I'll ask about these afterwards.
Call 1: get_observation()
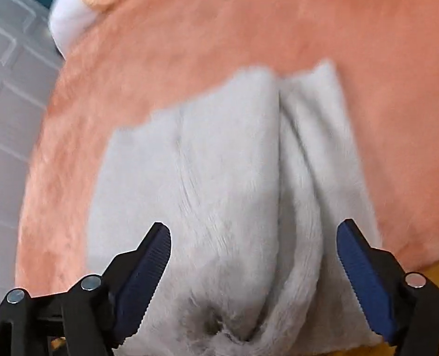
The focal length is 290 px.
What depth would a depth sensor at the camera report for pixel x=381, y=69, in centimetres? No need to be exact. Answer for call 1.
21 cm
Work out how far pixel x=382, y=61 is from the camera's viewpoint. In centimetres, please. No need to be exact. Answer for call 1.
21 cm
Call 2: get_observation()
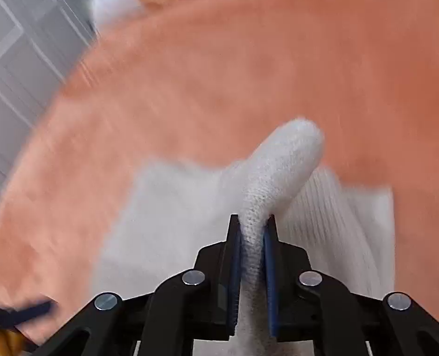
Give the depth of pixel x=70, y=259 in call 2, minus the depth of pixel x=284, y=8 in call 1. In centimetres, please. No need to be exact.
8 cm
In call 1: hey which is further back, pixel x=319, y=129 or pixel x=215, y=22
pixel x=215, y=22
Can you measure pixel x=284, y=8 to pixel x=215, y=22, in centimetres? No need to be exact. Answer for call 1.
13 cm
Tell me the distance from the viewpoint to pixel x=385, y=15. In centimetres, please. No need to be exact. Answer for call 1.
22 cm
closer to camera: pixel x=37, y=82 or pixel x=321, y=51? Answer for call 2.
pixel x=321, y=51
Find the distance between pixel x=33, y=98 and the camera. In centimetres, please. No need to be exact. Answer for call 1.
152 cm
